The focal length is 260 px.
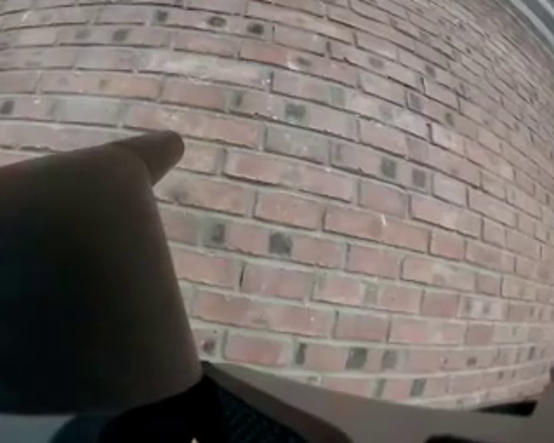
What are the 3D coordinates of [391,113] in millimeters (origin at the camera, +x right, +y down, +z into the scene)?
(242, -217, 538)

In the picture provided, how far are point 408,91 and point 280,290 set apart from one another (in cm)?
51.4

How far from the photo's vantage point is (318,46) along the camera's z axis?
0.51 metres

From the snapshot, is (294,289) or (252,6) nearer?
(294,289)

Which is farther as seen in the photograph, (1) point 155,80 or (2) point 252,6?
(2) point 252,6

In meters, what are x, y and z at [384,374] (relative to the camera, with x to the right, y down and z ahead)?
(0.219, 0.280, 0.468)

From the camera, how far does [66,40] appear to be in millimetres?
350

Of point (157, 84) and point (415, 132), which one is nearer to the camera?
point (157, 84)

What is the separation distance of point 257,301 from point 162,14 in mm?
573

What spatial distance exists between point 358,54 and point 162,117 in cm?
43.5

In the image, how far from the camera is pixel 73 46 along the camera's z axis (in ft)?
1.16

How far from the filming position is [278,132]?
453mm

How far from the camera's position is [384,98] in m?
0.54

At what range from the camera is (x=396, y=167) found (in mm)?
522

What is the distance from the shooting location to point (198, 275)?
38.2 centimetres

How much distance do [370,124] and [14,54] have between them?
28.99 inches

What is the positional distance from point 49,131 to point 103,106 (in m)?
0.11

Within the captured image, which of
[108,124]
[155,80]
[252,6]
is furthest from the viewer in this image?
[252,6]

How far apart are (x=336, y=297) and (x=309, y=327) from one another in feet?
0.22

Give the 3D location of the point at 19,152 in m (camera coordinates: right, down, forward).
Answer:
(-0.429, -0.134, 0.304)

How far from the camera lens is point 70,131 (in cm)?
33.9

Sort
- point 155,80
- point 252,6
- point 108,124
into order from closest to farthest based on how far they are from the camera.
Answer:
point 108,124 < point 155,80 < point 252,6

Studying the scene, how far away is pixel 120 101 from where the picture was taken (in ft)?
1.23
